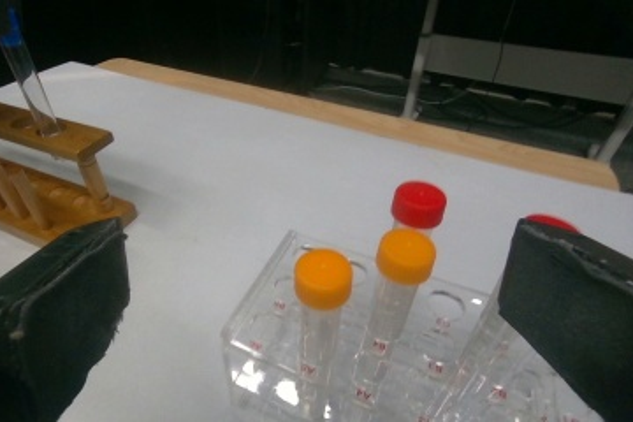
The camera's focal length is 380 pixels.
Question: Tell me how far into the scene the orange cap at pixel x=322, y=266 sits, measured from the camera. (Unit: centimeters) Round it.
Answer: 14

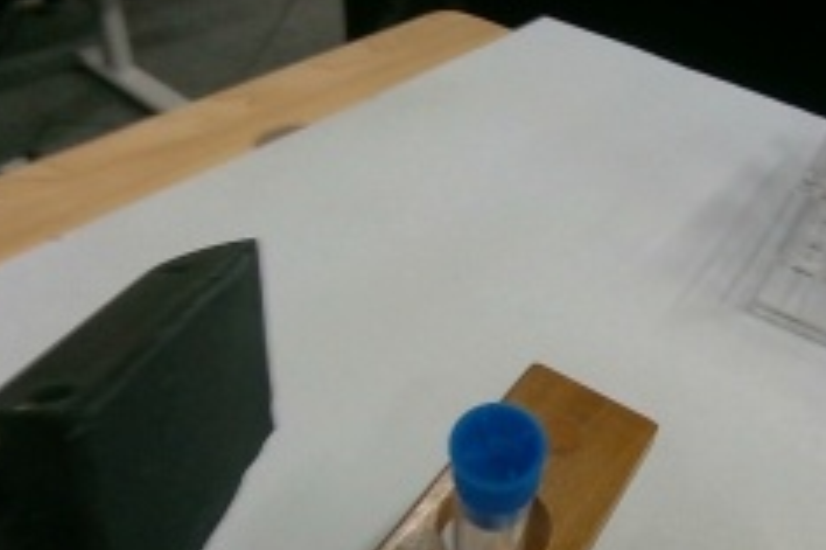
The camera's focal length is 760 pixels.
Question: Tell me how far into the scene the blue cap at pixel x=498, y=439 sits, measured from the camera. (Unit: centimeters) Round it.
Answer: 13

